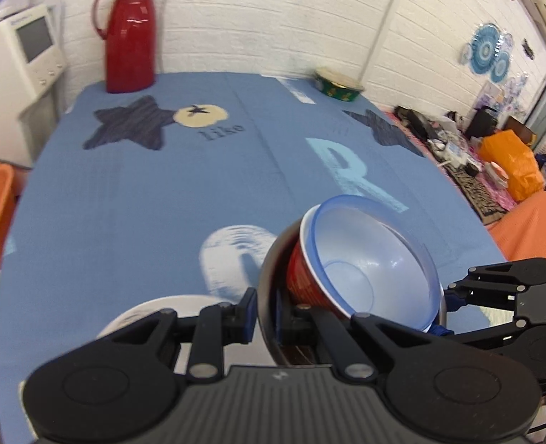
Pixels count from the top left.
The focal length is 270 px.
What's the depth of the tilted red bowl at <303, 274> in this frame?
13 cm.
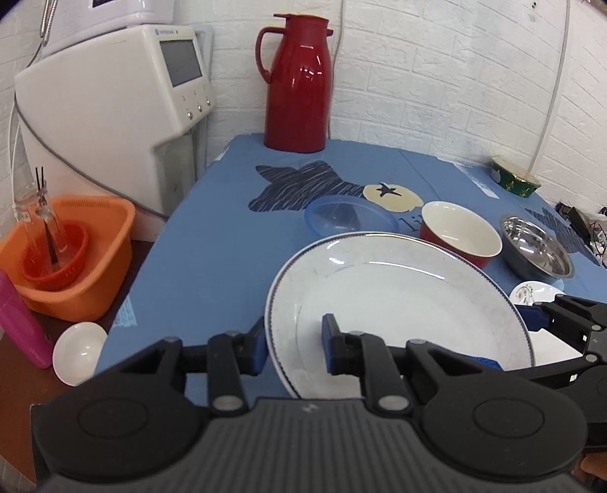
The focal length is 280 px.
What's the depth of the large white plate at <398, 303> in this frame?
19 cm.
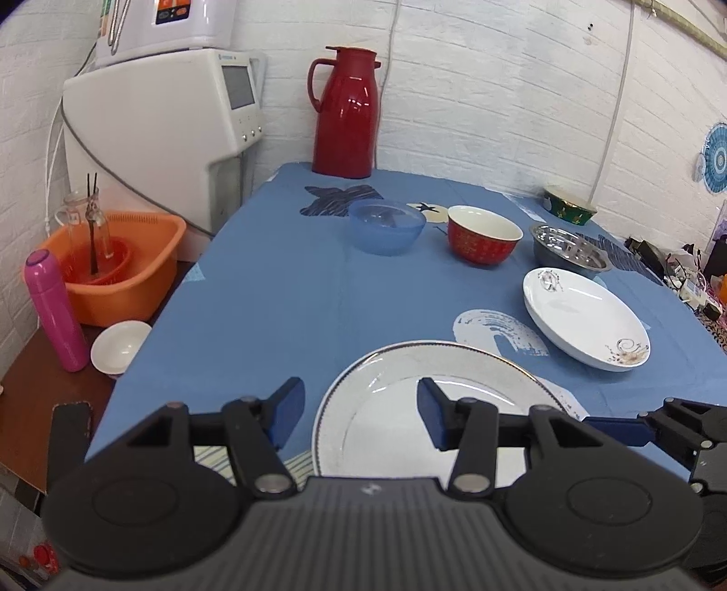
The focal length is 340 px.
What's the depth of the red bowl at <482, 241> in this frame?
40 cm.
